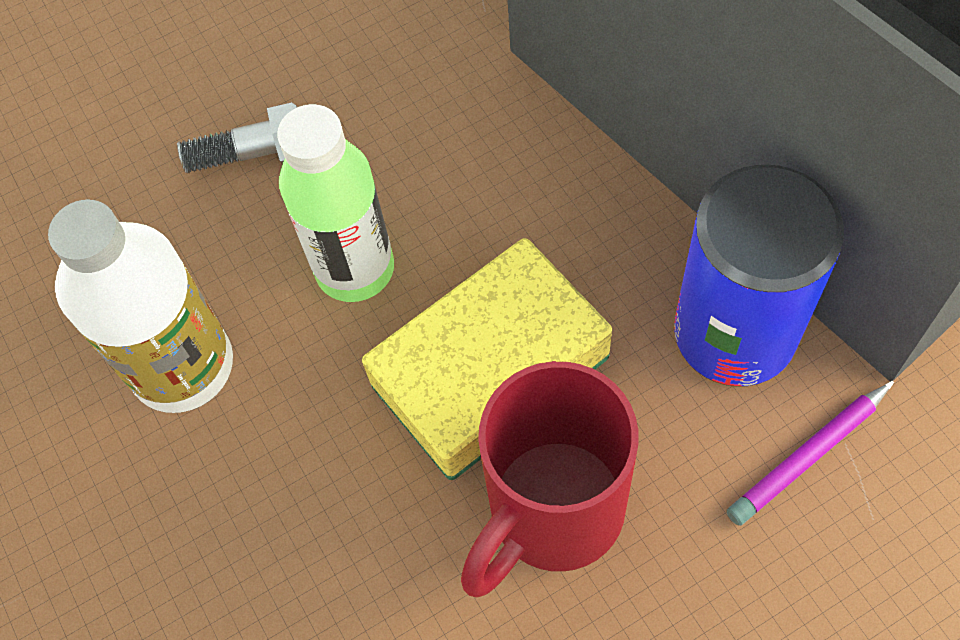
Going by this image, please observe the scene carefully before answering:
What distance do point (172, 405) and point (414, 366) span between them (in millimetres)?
136

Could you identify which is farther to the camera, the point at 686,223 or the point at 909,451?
the point at 686,223

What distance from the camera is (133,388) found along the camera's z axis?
0.629 m

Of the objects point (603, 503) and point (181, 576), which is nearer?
point (603, 503)

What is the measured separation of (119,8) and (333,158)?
11.55 inches

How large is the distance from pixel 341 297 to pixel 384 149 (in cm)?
10.2

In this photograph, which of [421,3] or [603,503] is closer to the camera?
[603,503]

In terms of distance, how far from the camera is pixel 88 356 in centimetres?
67.0

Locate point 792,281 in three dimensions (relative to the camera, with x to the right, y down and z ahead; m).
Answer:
(0.138, -0.017, 0.531)

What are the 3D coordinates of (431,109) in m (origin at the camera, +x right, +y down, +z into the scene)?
(-0.029, -0.127, 0.726)

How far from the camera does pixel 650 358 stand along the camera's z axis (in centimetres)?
65.0

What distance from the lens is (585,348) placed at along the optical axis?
0.614 m

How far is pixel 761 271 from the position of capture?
53.2cm

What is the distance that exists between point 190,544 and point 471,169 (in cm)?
26.4

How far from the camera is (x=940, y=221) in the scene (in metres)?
0.510

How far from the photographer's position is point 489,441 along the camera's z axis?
1.792ft

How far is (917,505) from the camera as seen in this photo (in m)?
0.608

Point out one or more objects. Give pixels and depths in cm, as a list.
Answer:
- sponge (482, 350): 61.6 cm
- bolt (235, 143): 69.5 cm
